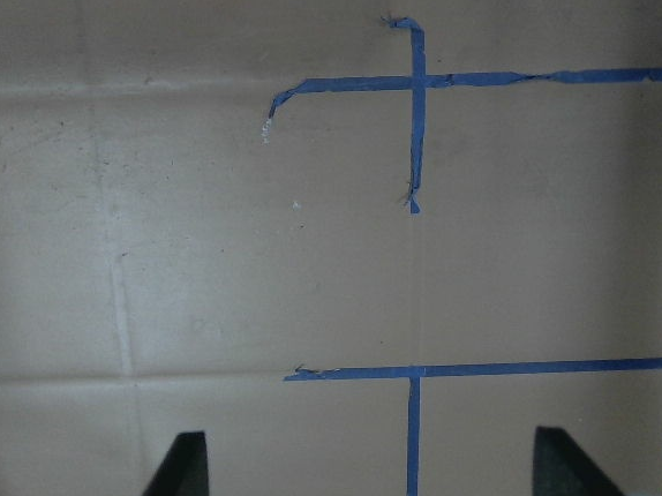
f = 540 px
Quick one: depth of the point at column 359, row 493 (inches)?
19.5
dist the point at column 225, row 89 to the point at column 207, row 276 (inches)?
5.9
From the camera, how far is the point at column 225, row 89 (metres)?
0.412
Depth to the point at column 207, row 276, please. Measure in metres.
0.446
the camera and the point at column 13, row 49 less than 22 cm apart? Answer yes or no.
No
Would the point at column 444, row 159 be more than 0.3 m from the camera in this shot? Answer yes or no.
Yes
